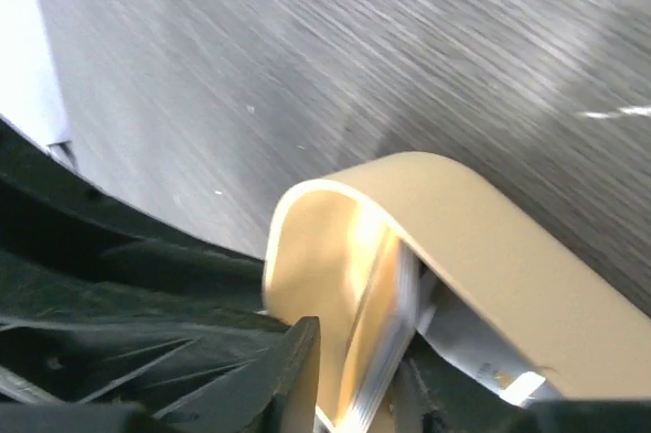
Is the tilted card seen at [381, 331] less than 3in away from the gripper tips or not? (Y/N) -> Y.
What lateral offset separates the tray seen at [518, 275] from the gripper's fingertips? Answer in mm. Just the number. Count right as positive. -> +38
